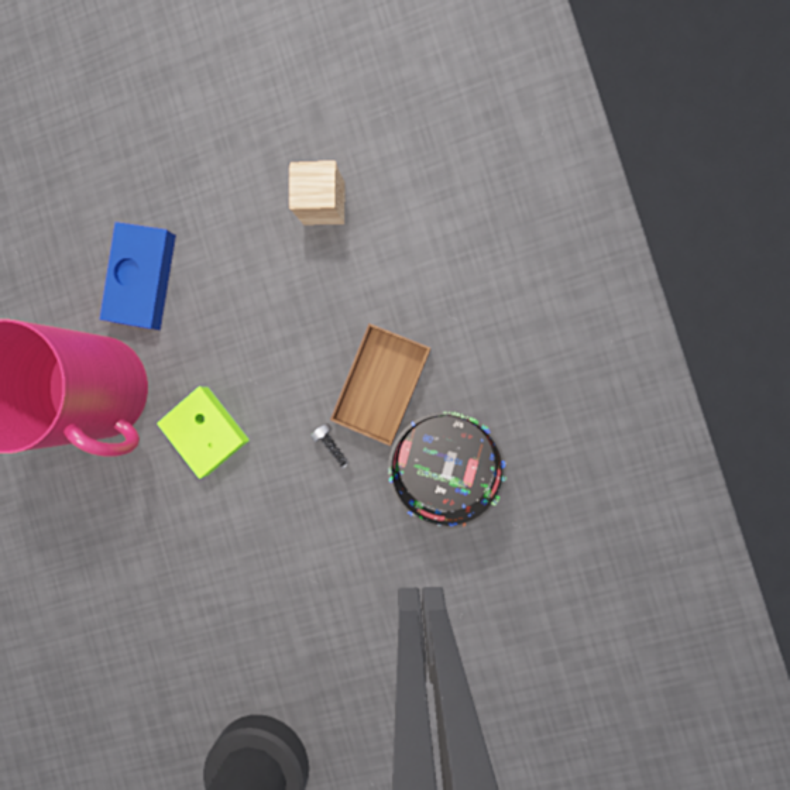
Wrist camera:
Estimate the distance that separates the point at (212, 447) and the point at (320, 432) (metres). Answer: 0.099m
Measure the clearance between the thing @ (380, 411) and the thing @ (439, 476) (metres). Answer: 0.005m
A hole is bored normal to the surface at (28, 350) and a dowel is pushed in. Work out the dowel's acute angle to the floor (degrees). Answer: 1 degree
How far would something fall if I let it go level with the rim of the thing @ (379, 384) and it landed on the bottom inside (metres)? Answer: 0.014m
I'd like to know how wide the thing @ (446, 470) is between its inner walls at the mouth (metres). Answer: 0.086m
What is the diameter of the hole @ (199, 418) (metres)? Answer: 0.010m
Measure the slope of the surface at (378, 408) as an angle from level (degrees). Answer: 0 degrees
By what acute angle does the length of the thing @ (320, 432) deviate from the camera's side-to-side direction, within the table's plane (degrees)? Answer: 53 degrees
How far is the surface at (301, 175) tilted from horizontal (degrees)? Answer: 0 degrees
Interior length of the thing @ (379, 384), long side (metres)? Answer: 0.084m
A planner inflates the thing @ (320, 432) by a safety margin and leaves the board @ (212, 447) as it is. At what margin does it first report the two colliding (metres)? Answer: 0.059m
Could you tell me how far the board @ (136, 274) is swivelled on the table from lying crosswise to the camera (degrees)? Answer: 80 degrees
